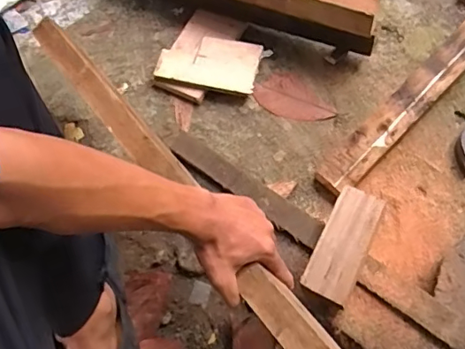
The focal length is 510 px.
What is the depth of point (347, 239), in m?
0.64
